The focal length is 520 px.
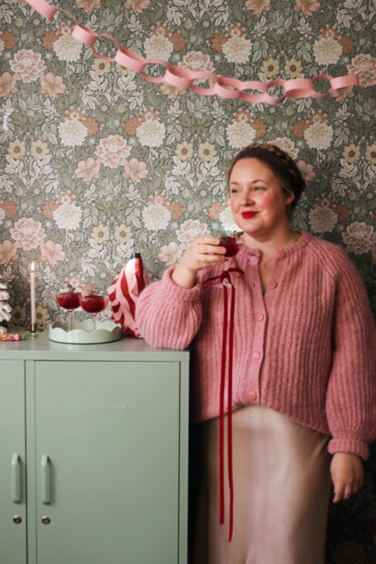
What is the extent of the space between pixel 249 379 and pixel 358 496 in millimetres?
878

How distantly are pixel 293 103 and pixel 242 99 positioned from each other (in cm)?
20

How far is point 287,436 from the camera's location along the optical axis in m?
1.63

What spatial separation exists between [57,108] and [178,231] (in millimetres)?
678

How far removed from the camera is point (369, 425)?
1.64 m

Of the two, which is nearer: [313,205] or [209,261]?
[209,261]

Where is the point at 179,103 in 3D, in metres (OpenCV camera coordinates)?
(-0.03, -0.70, 2.05)

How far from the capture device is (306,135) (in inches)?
80.6

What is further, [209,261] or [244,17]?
[244,17]

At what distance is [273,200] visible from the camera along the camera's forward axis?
168cm

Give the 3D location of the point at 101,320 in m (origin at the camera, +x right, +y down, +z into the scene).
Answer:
(-0.34, 0.15, 2.04)

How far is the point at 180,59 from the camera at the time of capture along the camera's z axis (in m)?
2.04

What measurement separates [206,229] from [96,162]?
506mm

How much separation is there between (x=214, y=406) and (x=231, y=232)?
27.5 inches

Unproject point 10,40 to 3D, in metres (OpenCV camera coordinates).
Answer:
(-0.70, -0.95, 2.06)

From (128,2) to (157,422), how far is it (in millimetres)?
1586

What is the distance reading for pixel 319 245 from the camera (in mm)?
1724

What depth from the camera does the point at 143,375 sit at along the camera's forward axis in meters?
1.65

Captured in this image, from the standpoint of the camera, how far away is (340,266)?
5.54 ft

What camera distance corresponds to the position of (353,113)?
2.05 m

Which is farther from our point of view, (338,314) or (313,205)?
(313,205)
